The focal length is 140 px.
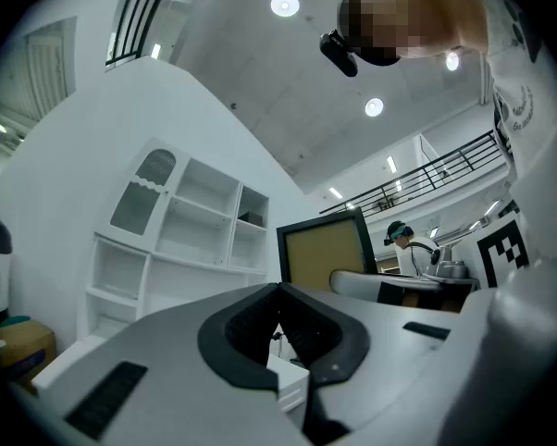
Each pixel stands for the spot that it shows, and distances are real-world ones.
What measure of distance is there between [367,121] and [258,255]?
14.220ft

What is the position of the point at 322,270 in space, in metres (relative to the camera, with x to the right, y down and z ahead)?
(0.054, 0.059, 0.164)

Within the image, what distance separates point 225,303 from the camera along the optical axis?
75 mm

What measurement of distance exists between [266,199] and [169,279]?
950mm

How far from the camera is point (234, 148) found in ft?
4.93

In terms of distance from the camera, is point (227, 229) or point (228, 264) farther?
point (227, 229)

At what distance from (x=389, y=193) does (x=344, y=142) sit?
2115mm

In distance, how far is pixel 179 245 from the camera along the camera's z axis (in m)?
0.83

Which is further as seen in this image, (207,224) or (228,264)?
(207,224)

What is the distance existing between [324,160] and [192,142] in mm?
3976

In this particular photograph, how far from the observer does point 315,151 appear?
4005 millimetres

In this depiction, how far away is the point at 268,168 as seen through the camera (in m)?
1.84

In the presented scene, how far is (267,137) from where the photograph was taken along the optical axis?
3651 millimetres

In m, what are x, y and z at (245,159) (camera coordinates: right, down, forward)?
(-0.401, -0.770, 1.583)

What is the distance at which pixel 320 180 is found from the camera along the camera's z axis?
461.4 cm

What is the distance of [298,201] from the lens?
210.5cm

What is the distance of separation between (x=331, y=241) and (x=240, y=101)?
4.10 m

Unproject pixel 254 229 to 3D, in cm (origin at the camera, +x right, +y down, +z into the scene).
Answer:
(-18.1, 5.4, 106.7)

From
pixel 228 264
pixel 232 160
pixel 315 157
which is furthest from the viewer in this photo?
pixel 315 157

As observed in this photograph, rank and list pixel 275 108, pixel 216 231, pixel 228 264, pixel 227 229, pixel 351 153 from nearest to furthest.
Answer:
pixel 228 264 → pixel 227 229 → pixel 216 231 → pixel 275 108 → pixel 351 153

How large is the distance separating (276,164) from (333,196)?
3.64m

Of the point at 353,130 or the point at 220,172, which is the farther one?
the point at 353,130

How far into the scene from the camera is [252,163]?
1648 millimetres
